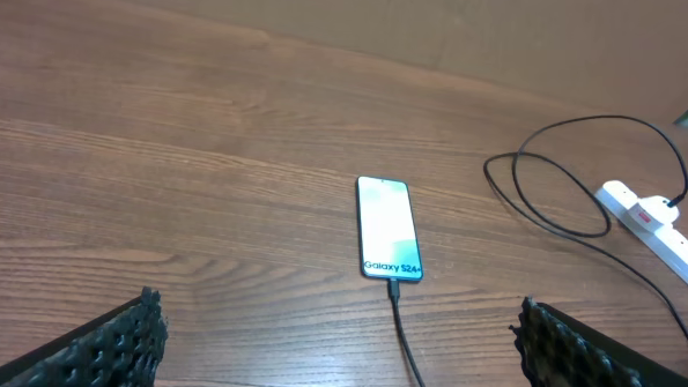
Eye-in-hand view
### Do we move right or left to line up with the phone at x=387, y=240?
Right

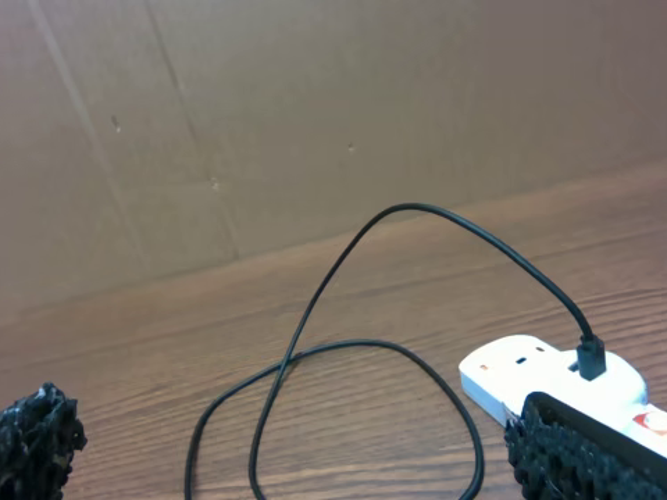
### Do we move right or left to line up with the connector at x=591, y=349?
Right

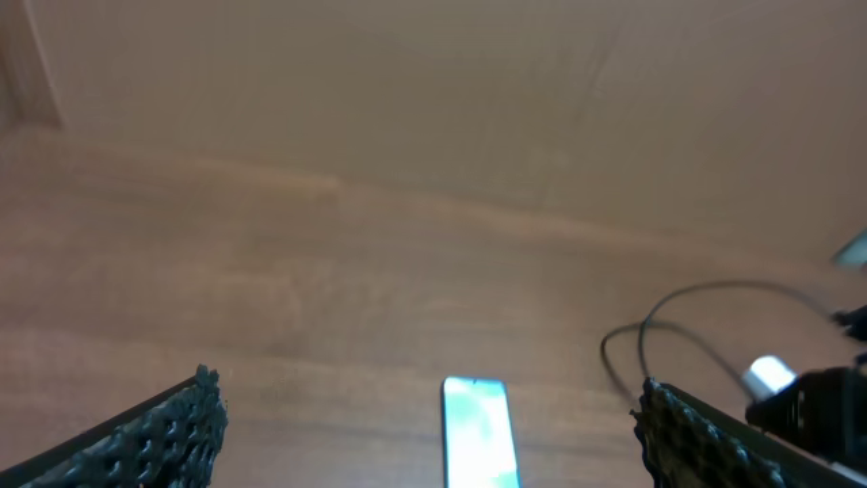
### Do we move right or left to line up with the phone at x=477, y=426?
Right

